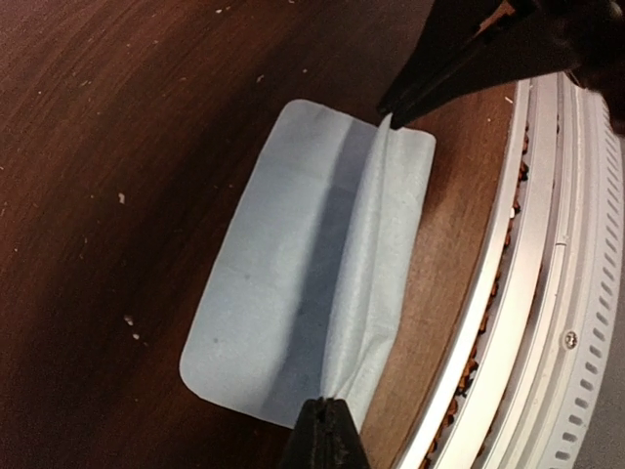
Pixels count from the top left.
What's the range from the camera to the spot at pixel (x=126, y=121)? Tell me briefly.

Looks like 0.127 m.

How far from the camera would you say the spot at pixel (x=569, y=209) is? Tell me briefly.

Depth: 0.169 m.

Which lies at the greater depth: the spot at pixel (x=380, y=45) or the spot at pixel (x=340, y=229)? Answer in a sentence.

The spot at pixel (x=380, y=45) is further away.

